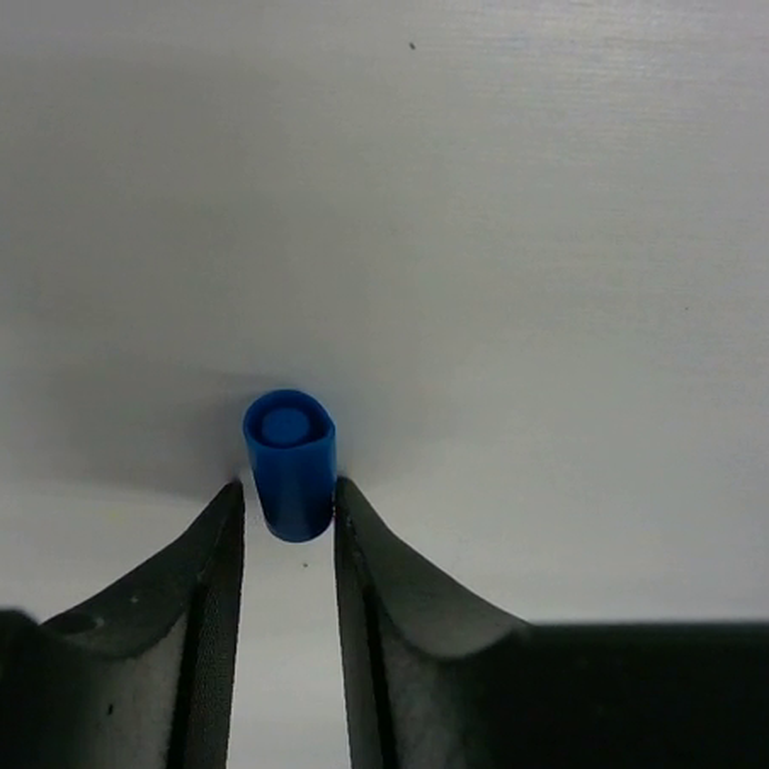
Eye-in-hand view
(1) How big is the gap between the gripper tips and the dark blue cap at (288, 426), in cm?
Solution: Something like 3.1 cm.
